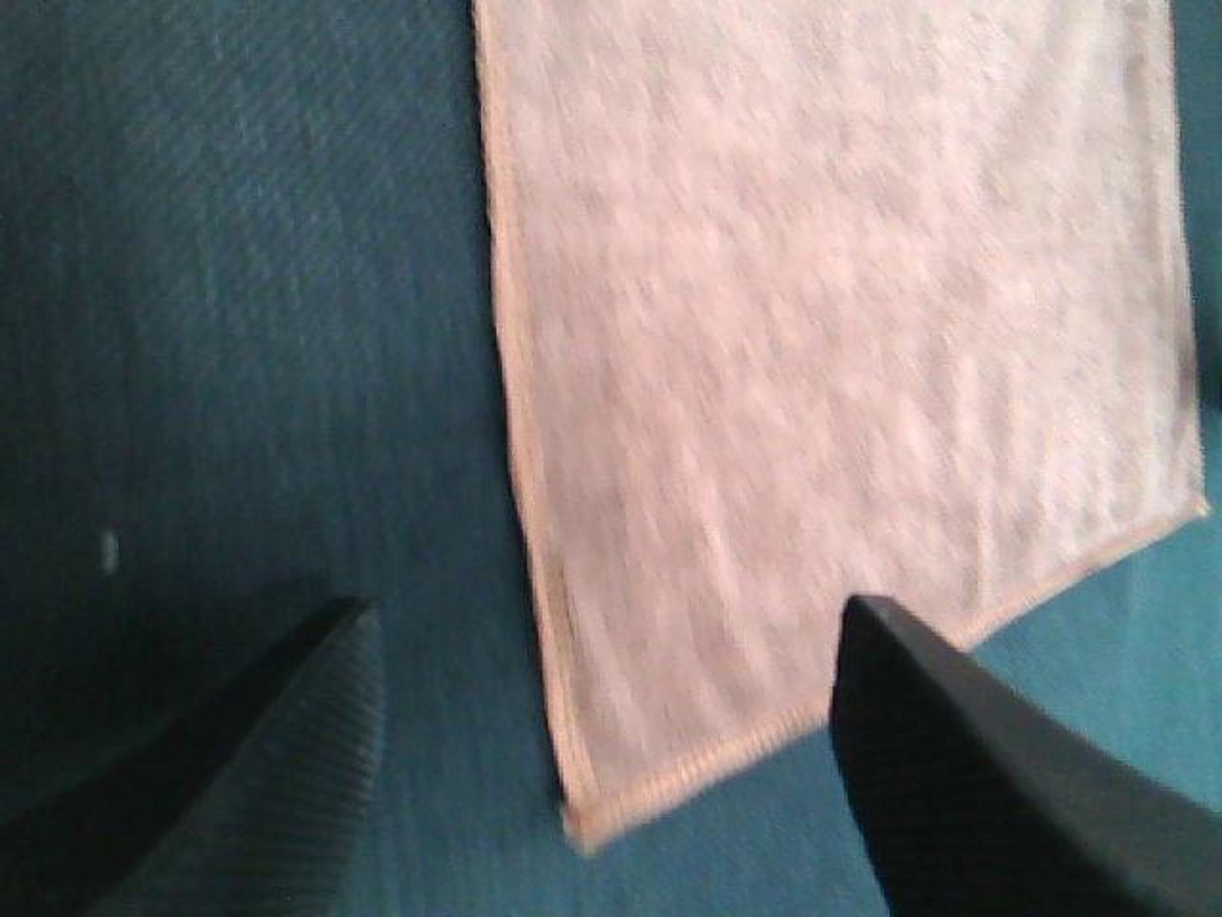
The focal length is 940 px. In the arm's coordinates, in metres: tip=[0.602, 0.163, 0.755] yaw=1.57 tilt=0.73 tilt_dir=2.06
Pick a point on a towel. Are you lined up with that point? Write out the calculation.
Towel: pixel (823, 365)
Going straight down, the gripper lands at: (457, 606)
Error right in the picture ≈ 0.098 m
Error up in the picture ≈ 0.040 m
Picture right, in the arm's axes = (cos(yaw), sin(yaw)) = (cos(1.57), sin(1.57)) = (0.001, 1.000)
Picture up, in the arm's axes = (-sin(yaw), cos(yaw)) = (-1.000, 0.001)
Move = error right * picture right + error up * picture up = 0.098 * (0.001, 1.000) + 0.040 * (-1.000, 0.001) = (-0.040, 0.098) m
Goal = tip + move = (0.602, 0.163) + (-0.040, 0.098) = (0.562, 0.261) m
Distance to move = sqrt((-0.040)^2 + 0.098^2) = 0.106 m
Lined up (within 0.02 m)? 0.106 >= 0.02, so no
